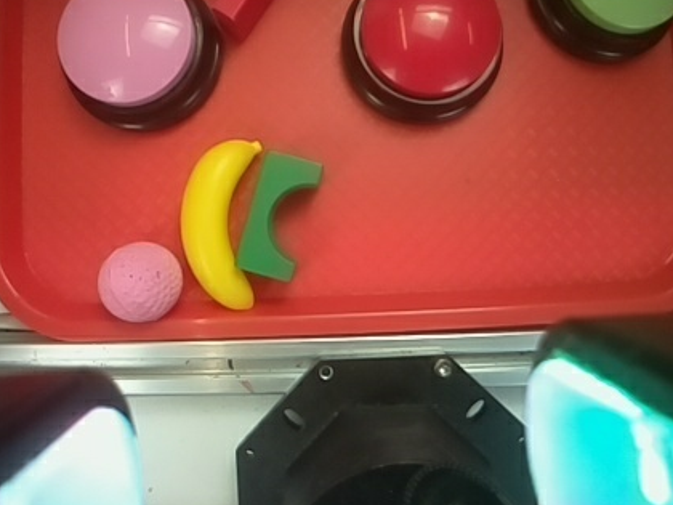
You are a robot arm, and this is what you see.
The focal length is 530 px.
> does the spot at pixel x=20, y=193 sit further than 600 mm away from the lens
Nope
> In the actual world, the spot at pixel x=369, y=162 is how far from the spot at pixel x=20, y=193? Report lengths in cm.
19.9 cm
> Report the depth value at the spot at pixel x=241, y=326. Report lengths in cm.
28.8 cm
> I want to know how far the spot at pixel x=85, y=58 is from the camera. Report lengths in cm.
25.7 cm
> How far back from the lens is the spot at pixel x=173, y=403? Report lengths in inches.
11.9 in
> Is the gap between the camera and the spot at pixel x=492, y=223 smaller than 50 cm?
Yep
